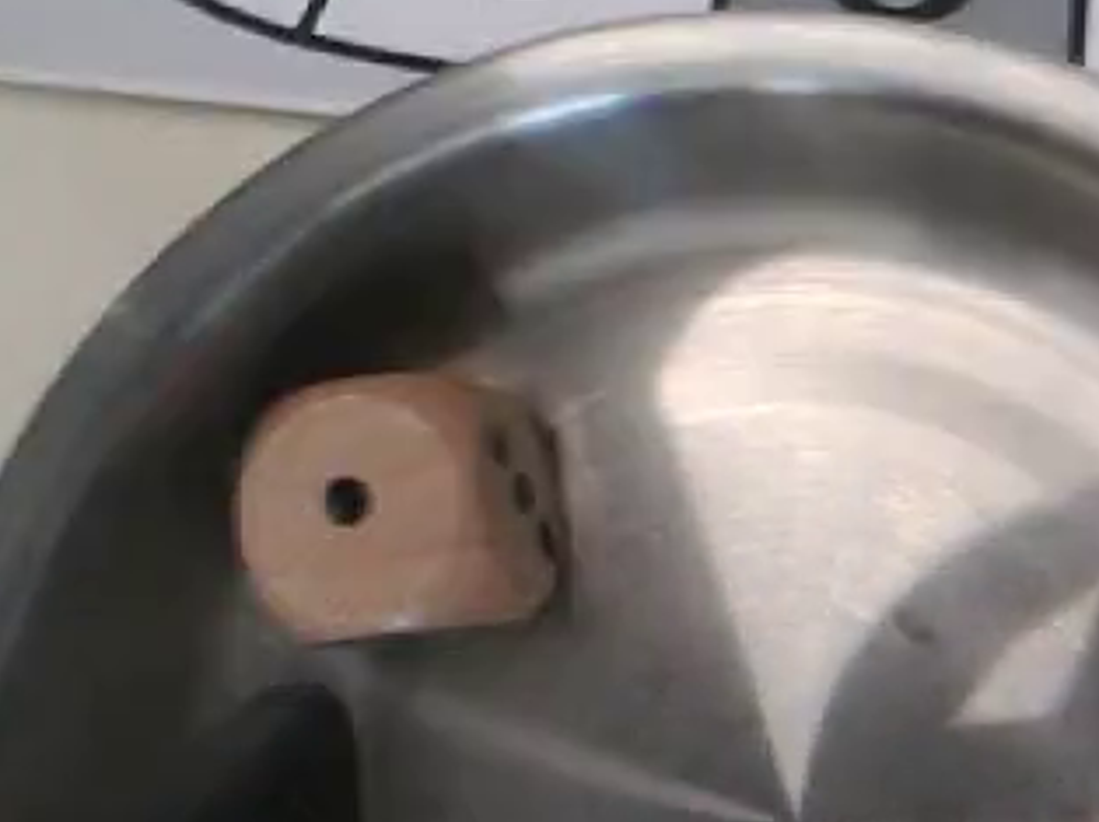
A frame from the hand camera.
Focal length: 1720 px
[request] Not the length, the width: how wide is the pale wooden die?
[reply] Around 0.038 metres, I'd say.
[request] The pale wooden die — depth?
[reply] About 0.193 metres.
